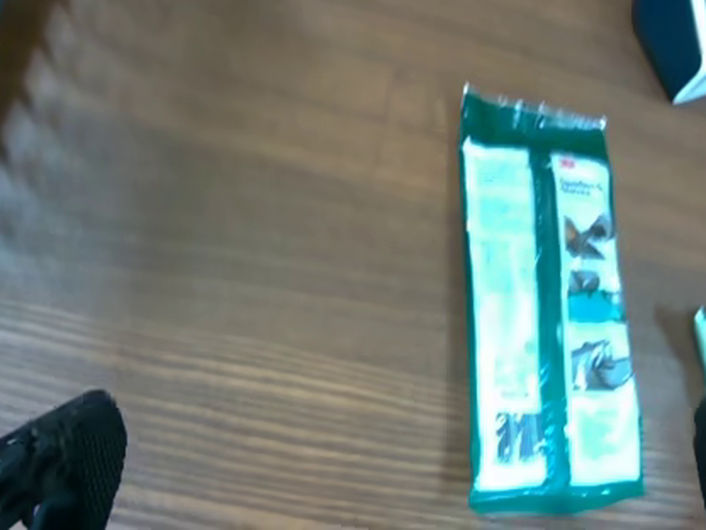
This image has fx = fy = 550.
Would a 40 cm advance of the TCP along its approach vector fall short of the long green packet at 554,403? (Y/N) -> N.
What direction, left or right, puts the gripper in line with the long green packet at 554,403? -> right
